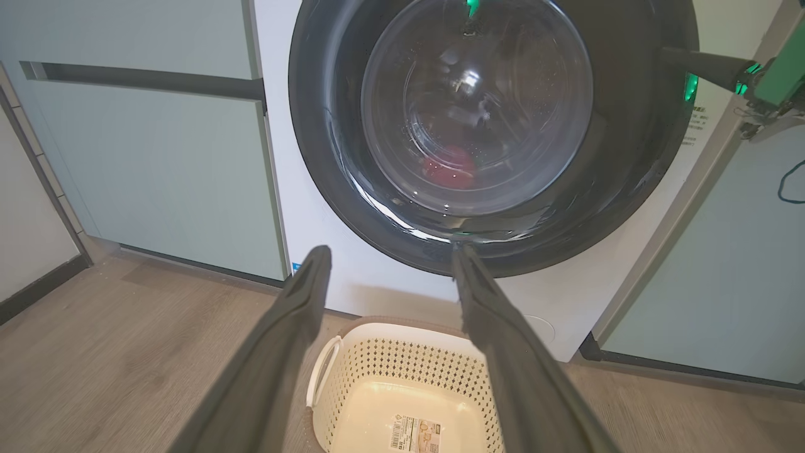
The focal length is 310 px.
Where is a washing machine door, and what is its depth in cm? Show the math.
Position in the image: (629, 158)
Opposite edges: (298, 138), (682, 138)
Apparent span = 682 - 298 = 384 px
Physical span ≈ 47.3 cm
Depth = focal length · physical span / apparent span = 310 · 47.3 / 384 = 38.2 cm
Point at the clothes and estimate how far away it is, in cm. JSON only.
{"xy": [449, 169], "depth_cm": 47.3}
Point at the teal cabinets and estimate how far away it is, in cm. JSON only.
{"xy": [158, 158], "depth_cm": 58.3}
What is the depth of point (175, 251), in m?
0.727
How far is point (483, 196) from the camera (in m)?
0.469
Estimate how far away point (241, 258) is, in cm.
67.5
